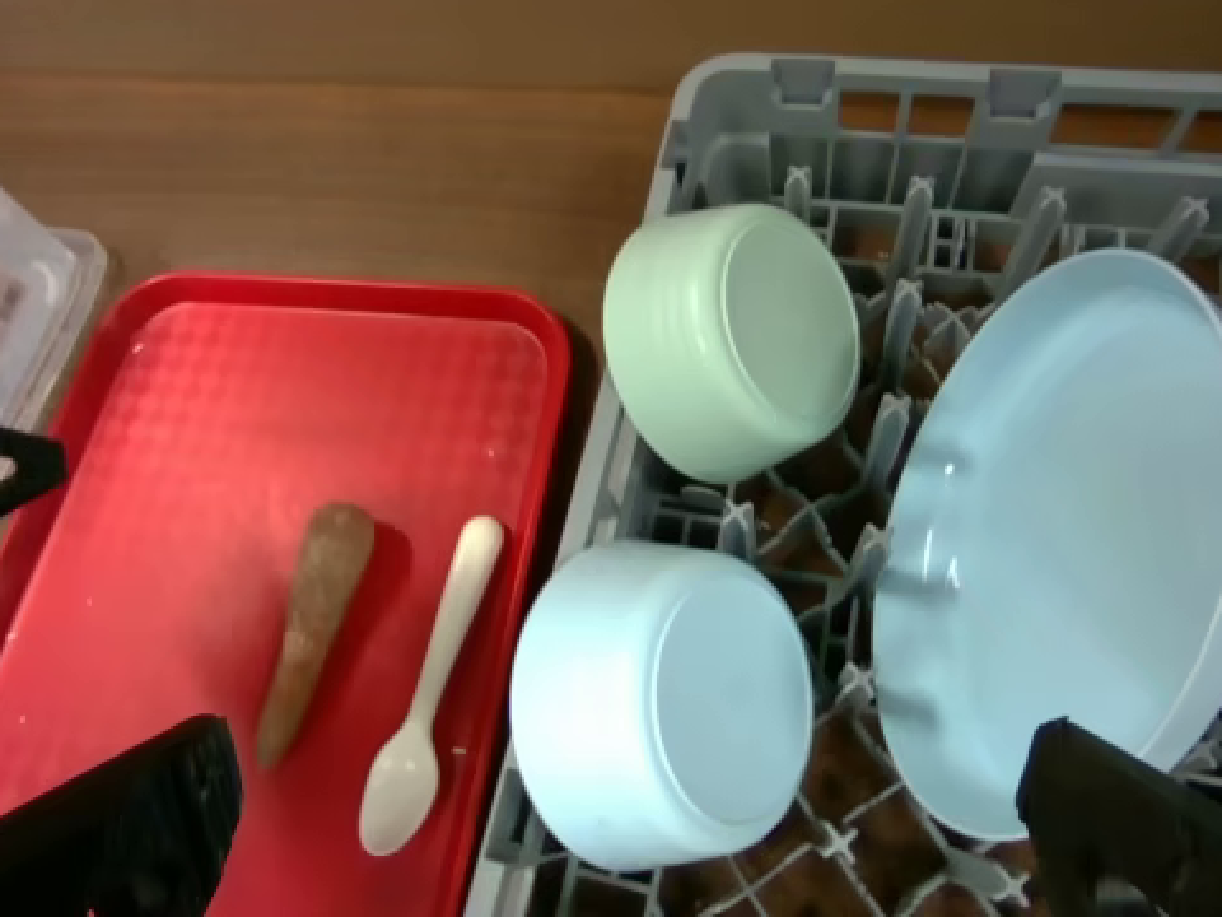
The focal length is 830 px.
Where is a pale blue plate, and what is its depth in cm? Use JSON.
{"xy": [1098, 510], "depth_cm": 27.0}
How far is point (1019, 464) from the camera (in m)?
0.32
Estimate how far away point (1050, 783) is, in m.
0.09
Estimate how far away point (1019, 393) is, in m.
0.32
